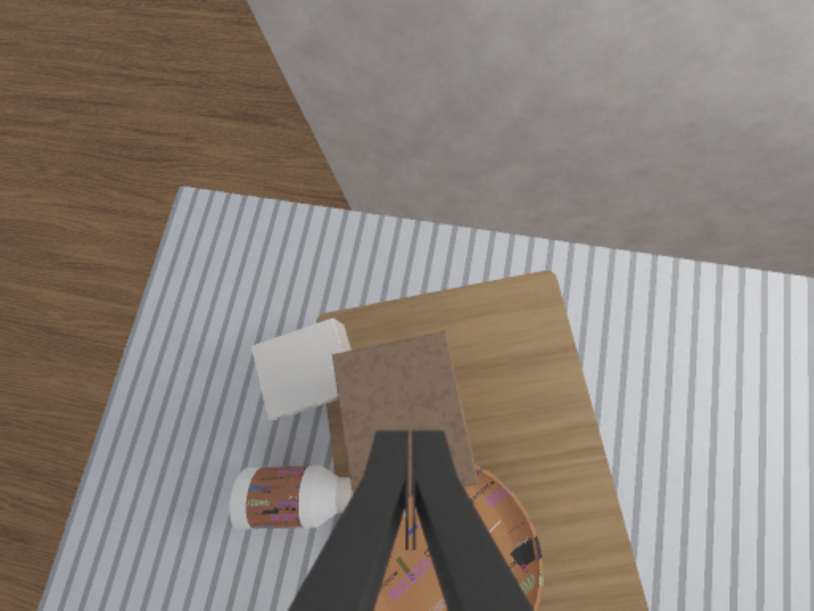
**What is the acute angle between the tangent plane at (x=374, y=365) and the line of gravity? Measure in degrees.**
approx. 90°

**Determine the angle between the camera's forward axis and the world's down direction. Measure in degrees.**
approx. 13°

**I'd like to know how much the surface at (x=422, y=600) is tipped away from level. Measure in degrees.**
approx. 0°

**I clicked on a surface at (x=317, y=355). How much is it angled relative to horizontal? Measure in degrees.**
approx. 0°

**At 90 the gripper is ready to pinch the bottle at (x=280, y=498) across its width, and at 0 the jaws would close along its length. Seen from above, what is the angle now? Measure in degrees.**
approx. 3°

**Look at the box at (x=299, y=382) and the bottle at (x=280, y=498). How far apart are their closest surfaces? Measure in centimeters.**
approx. 4.5cm

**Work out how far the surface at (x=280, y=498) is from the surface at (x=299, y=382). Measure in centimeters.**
approx. 10.2cm

